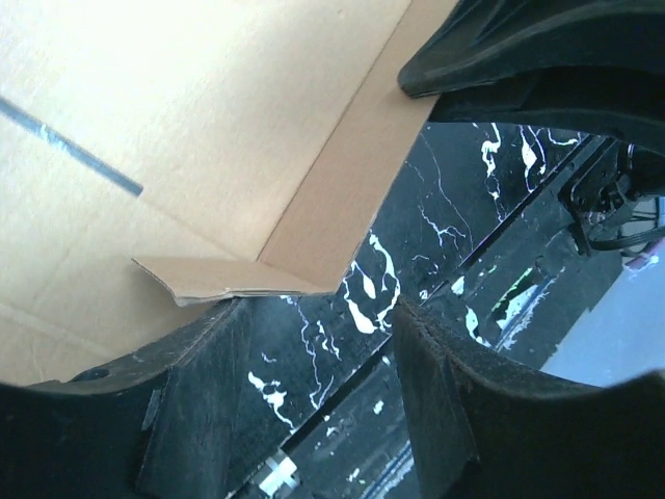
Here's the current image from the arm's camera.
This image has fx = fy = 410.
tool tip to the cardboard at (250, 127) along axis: 8 centimeters.
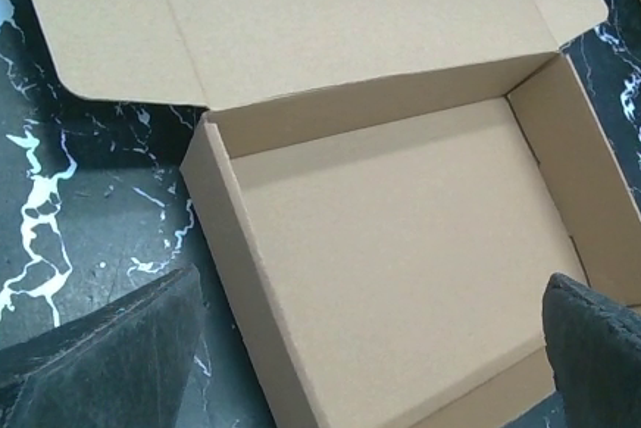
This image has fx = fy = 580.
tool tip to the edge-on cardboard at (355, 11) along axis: 21 centimeters.
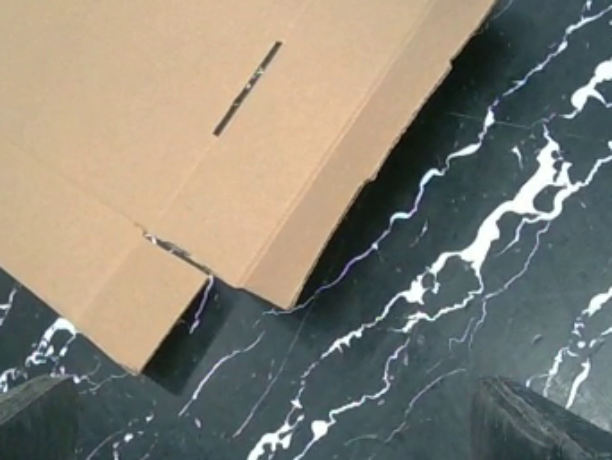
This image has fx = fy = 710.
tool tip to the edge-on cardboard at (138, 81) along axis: 27 centimeters.
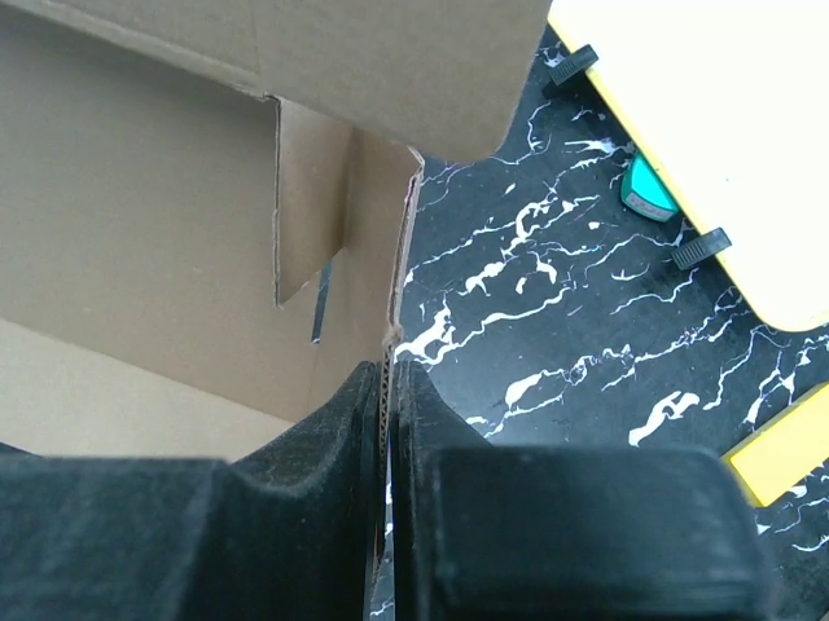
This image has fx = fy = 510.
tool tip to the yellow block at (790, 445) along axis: 4 centimeters.
